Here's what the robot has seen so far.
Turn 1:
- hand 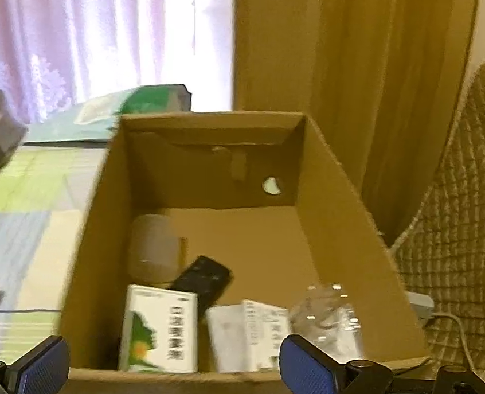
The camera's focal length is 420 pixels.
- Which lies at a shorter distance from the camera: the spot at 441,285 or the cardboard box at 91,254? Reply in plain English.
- Closer: the cardboard box at 91,254
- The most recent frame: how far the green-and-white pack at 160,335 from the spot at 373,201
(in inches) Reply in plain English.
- Roughly 29.7 inches in a straight line.
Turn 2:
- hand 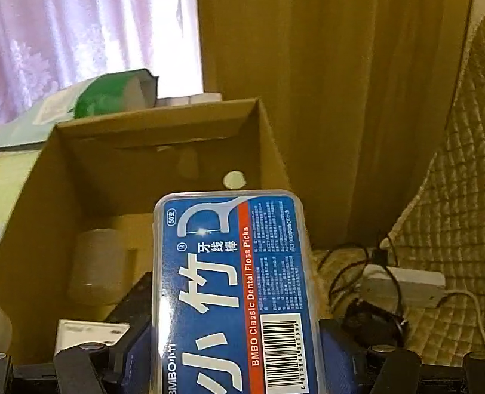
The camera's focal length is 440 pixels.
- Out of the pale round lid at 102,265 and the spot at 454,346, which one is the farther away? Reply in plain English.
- The spot at 454,346 is more distant.
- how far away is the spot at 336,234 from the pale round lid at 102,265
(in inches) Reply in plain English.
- That's roughly 27.2 inches.
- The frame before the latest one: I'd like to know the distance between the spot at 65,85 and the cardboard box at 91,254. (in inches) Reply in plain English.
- Roughly 54.8 inches.
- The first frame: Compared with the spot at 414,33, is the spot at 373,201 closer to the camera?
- no
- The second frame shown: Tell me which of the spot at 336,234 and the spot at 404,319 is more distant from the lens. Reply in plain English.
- The spot at 336,234 is more distant.
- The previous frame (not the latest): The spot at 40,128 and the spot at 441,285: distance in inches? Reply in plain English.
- Around 31.6 inches, point to point.
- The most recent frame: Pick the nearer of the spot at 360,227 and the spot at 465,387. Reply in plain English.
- The spot at 465,387.
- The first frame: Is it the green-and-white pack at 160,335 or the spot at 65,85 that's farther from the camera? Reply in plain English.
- I think the spot at 65,85.
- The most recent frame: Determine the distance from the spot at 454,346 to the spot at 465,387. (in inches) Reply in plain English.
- Around 28.2 inches.
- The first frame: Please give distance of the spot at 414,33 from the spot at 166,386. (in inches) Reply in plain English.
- I'd say 30.9 inches.
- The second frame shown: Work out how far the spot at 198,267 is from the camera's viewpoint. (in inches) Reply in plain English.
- 5.2 inches or so.
